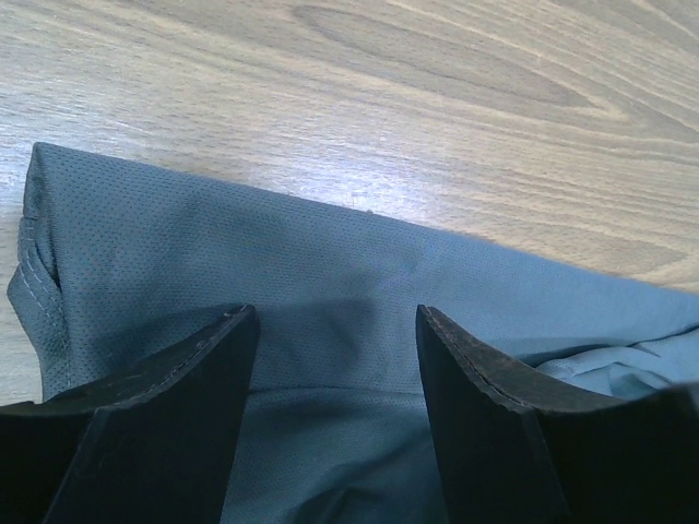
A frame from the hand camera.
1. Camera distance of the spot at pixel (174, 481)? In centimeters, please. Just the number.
8.4
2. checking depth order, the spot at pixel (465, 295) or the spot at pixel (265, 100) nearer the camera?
spot at pixel (265, 100)
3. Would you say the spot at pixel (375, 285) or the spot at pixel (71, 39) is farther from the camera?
spot at pixel (375, 285)
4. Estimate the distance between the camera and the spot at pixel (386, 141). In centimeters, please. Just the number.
16.9
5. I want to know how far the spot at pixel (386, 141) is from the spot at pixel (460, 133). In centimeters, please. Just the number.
3.7
